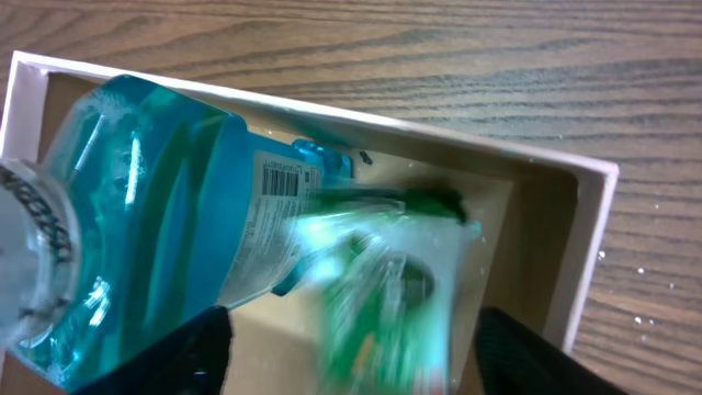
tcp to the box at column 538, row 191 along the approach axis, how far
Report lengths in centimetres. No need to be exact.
9 cm
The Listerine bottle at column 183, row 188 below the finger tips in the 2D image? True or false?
false
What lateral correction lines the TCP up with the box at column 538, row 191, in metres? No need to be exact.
0.09 m to the right
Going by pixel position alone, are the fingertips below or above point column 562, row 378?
above
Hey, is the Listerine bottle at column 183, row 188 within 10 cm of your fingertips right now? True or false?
true
